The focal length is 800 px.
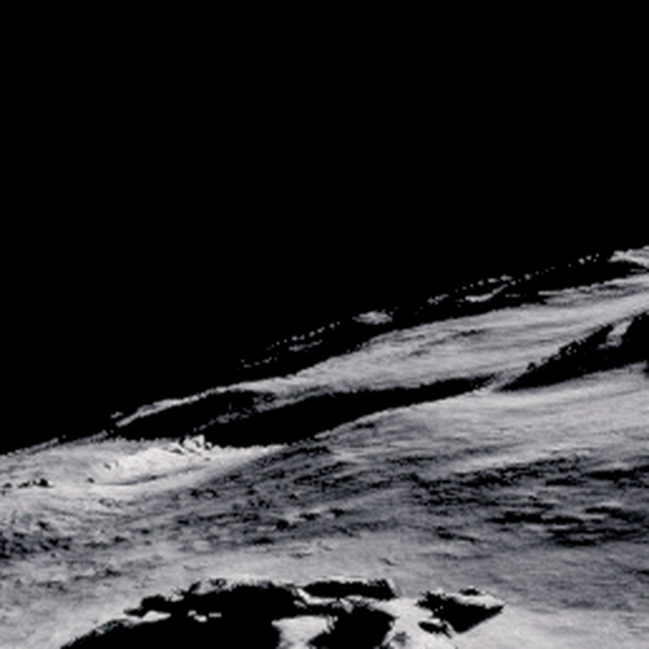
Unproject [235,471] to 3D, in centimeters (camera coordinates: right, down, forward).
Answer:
(-427, 713, 3736)

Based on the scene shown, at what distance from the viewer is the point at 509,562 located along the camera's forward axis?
49.4 ft

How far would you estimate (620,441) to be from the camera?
22395 millimetres

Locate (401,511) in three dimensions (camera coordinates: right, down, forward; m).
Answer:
(1.95, 4.91, 20.37)

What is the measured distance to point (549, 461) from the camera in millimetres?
21912

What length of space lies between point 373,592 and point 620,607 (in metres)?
4.13

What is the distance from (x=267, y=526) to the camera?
75.1 ft

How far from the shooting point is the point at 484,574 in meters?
14.7

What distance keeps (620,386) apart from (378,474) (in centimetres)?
1453

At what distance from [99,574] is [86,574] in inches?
36.2

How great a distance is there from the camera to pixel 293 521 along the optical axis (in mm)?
22561

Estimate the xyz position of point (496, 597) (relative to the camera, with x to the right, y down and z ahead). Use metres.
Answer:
(2.97, 4.76, 13.53)

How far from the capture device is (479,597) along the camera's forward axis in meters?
13.0

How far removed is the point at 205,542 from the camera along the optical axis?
77.2 feet

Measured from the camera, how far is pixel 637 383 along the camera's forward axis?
34.6m

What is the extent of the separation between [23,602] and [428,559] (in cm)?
1329
